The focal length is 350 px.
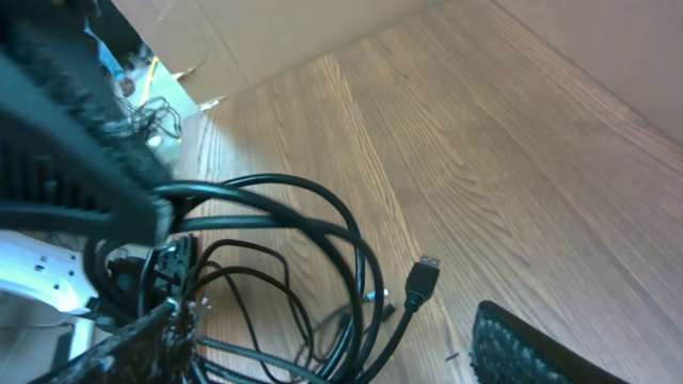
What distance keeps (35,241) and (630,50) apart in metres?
0.784

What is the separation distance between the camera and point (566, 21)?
588mm

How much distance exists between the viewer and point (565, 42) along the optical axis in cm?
60.8

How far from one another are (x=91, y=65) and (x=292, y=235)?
0.488 meters

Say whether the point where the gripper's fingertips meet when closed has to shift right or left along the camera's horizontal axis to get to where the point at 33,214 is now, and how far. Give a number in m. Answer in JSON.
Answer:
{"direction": "left", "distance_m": 0.091}

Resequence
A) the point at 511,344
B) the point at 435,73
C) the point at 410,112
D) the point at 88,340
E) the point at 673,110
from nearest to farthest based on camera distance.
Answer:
the point at 511,344, the point at 673,110, the point at 410,112, the point at 435,73, the point at 88,340

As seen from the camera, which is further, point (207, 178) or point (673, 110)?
point (207, 178)

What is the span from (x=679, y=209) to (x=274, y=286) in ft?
1.782

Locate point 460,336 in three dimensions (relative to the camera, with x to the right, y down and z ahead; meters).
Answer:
(0.147, 0.177, 0.416)

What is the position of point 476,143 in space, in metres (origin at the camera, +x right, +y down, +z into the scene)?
(0.228, -0.077, 0.571)

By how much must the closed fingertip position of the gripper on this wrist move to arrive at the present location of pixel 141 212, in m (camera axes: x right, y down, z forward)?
(-0.056, -0.028, 0.003)

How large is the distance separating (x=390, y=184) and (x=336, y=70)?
1.219ft

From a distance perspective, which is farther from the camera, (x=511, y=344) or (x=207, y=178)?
(x=207, y=178)

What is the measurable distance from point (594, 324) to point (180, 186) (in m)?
0.459

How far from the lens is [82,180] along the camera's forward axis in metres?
0.095

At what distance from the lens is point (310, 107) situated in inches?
30.15

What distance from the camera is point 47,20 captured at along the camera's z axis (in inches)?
4.07

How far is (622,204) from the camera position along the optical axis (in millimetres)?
445

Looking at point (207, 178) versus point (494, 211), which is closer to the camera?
point (494, 211)

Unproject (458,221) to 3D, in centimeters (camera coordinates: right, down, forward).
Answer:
(17.4, 4.6, 50.2)

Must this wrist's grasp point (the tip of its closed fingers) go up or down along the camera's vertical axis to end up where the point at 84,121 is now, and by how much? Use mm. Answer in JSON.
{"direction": "up", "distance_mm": 55}

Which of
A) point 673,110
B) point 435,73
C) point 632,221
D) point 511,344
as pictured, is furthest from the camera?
point 435,73

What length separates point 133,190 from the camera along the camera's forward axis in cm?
9.6

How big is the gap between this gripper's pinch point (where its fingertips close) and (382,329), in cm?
38.9

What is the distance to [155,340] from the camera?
7.2 cm

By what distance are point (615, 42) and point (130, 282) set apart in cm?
74.9

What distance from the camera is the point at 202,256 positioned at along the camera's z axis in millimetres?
606
